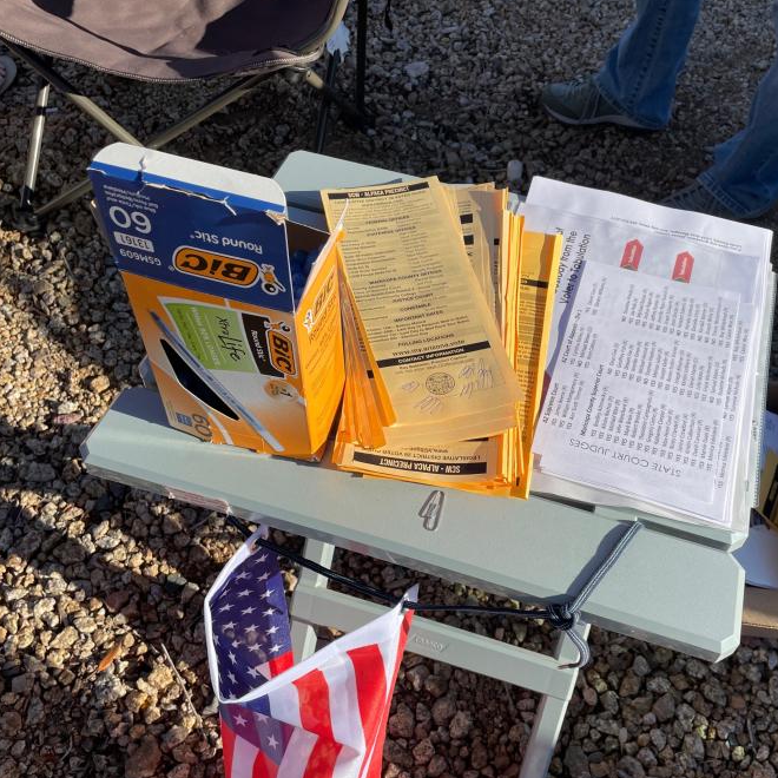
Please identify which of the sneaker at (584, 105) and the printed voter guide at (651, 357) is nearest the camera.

printed voter guide

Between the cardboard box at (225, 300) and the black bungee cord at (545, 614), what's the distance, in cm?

30.4

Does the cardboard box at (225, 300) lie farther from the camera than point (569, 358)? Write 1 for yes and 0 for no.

0

